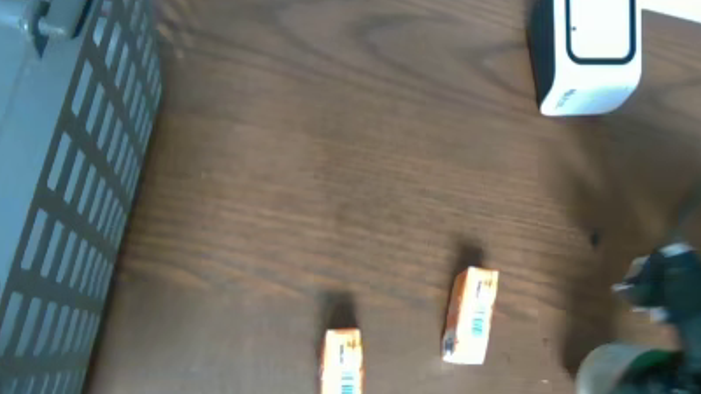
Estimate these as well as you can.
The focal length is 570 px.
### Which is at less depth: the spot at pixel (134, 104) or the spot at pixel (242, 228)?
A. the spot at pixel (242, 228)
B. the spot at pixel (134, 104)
B

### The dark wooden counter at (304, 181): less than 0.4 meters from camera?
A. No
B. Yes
A

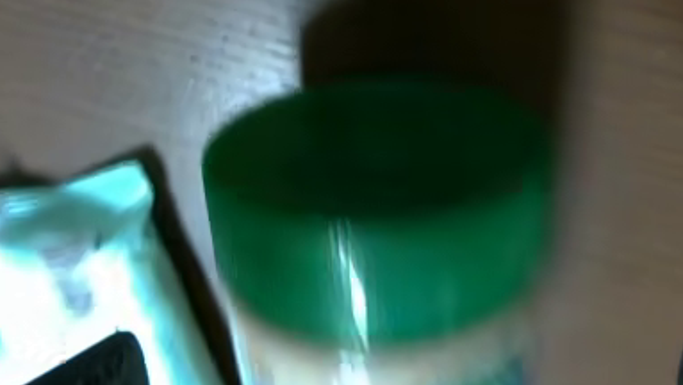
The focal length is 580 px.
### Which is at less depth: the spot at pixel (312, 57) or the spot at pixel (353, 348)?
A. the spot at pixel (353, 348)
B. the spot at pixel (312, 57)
A

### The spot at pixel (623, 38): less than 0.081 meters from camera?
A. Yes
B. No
B

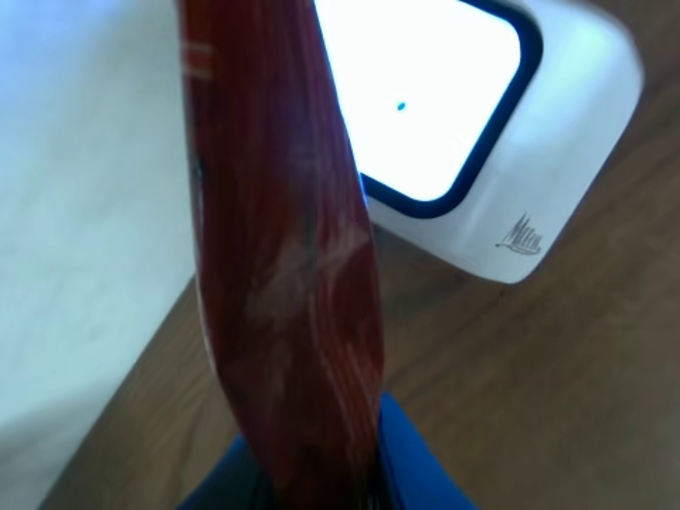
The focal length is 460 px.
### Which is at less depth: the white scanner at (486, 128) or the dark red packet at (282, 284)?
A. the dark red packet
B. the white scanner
A

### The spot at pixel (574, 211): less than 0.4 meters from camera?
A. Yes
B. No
A

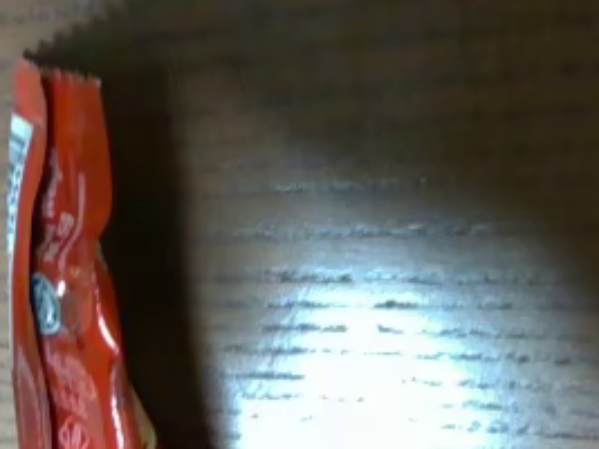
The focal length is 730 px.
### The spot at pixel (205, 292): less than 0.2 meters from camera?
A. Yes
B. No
A

